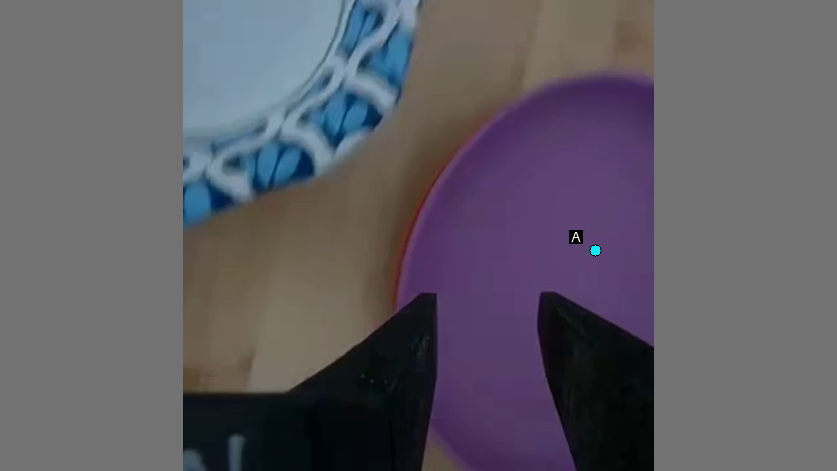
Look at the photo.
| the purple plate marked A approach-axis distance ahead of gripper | 4.7 inches |
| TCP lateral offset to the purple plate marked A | Right 2.6 inches |
